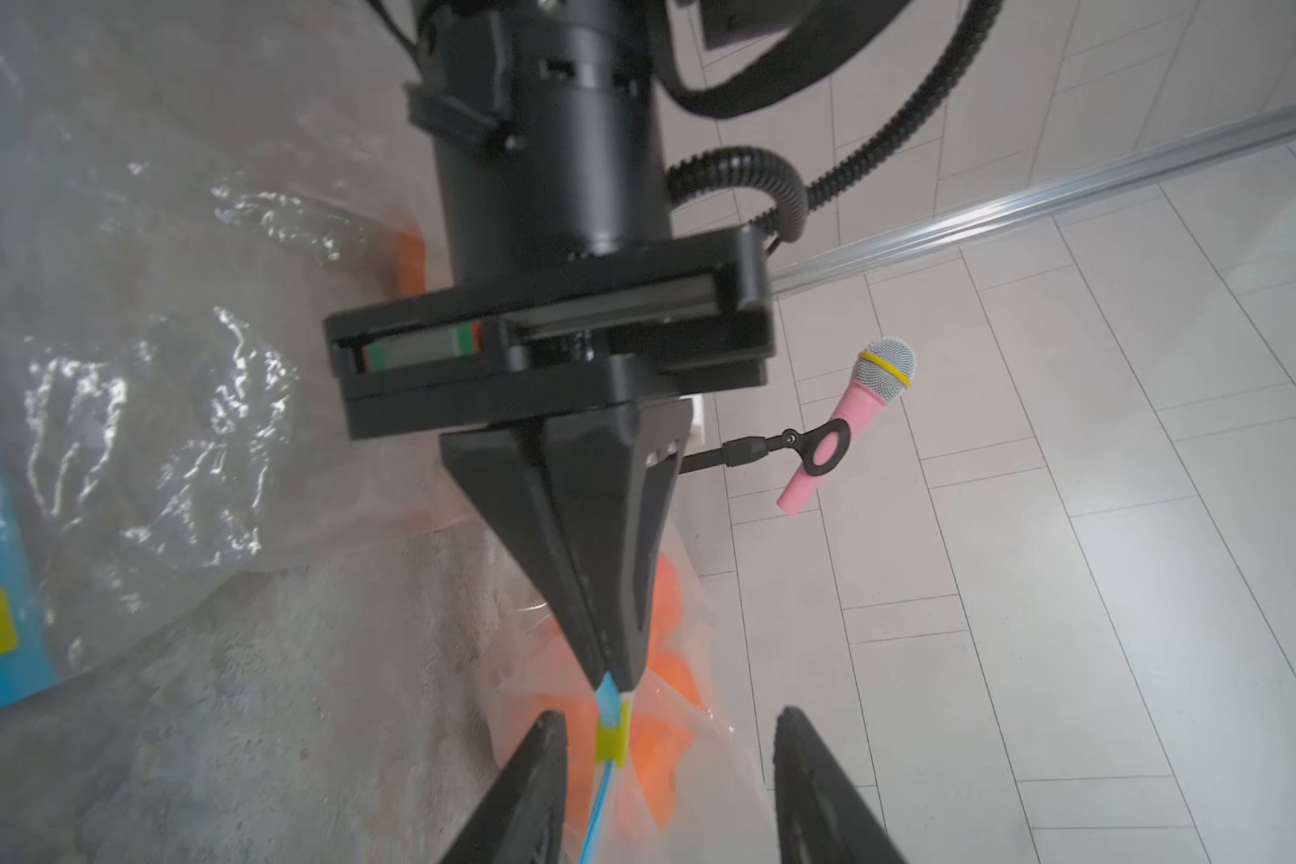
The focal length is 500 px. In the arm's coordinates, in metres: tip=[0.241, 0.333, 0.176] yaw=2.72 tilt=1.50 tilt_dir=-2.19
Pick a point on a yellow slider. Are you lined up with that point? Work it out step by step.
Yellow slider: at (614, 733)
Going straight down, the gripper lands at: (93, 812)
Offset right in the picture: about 0.041 m
Offset up in the picture: about 0.018 m
Picture right, in the arm's axes = (cos(yaw), sin(yaw)) = (cos(2.72), sin(2.72)) = (-0.912, 0.409)
Picture up, in the arm's axes = (-sin(yaw), cos(yaw)) = (-0.409, -0.912)
Move = offset right * picture right + offset up * picture up = 0.041 * (-0.912, 0.409) + 0.018 * (-0.409, -0.912) = (-0.045, 0.000) m
Goal = tip + move = (0.241, 0.333) + (-0.045, 0.000) = (0.196, 0.333) m
Distance to move = sqrt((-0.045)^2 + 0.000^2) = 0.045 m
Lined up (within 0.02 m)? 0.045 >= 0.02, so no
